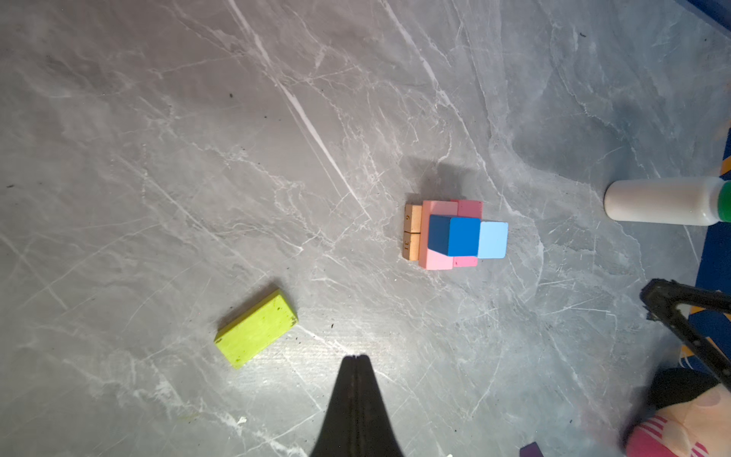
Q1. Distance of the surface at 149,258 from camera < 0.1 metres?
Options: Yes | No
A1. No

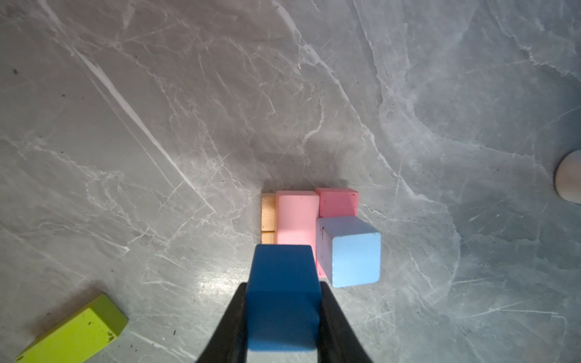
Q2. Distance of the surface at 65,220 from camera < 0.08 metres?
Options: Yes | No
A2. No

